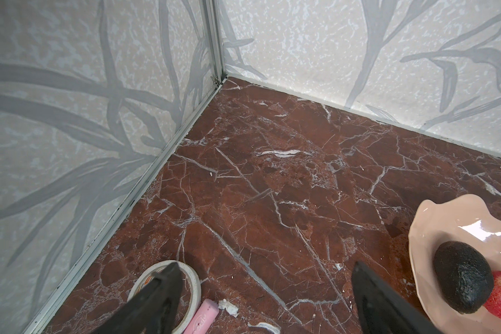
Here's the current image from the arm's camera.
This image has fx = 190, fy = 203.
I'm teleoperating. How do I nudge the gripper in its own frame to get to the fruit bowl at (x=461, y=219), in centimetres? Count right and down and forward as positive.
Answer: 34.1, 13.5, 18.5
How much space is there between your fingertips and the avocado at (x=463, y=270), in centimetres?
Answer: 34.6
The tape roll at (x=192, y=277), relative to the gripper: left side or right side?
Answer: left
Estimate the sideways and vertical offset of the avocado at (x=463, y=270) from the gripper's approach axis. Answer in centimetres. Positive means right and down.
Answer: 28.6, 15.8
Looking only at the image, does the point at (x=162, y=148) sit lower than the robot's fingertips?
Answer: No.
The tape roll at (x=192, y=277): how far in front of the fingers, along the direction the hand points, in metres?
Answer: 0.114
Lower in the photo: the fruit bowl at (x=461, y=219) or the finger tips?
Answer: The finger tips.
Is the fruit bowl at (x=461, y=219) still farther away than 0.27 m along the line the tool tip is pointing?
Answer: No.
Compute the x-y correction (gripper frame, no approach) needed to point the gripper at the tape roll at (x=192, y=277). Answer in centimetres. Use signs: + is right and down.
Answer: -10.4, 16.7
